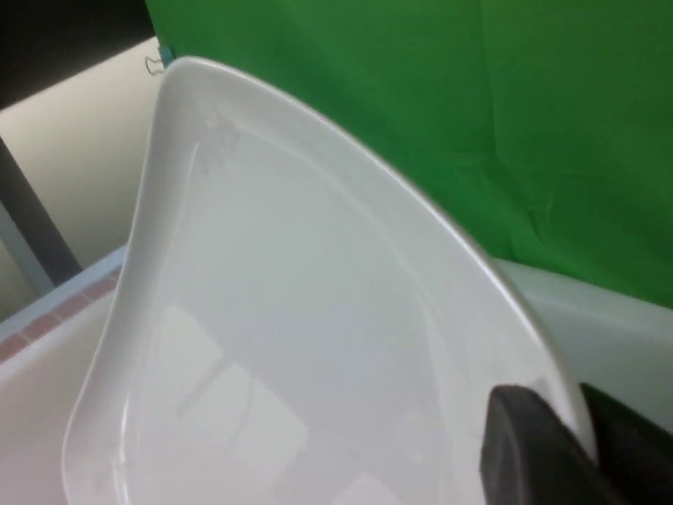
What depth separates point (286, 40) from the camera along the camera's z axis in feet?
1.409

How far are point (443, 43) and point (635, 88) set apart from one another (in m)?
0.100

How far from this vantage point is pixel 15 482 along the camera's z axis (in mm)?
437

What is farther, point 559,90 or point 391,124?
point 391,124

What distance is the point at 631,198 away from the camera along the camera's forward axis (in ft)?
1.001

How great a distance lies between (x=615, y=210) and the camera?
0.314m

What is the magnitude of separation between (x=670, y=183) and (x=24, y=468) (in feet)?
1.435

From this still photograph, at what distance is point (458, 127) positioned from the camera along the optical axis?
0.359 meters

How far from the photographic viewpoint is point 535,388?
0.107 m

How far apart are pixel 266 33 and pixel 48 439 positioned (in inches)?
12.84

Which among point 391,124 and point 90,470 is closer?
point 90,470

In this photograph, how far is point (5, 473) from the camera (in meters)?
0.431

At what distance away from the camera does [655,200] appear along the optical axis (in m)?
0.297

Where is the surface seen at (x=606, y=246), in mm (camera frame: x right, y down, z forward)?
(135, -3, 326)

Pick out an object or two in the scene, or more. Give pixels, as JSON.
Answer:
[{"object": "large white square plate", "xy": [282, 315]}]

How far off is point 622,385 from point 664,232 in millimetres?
75

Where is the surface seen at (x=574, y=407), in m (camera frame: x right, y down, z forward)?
(0.036, 0.023, 0.097)
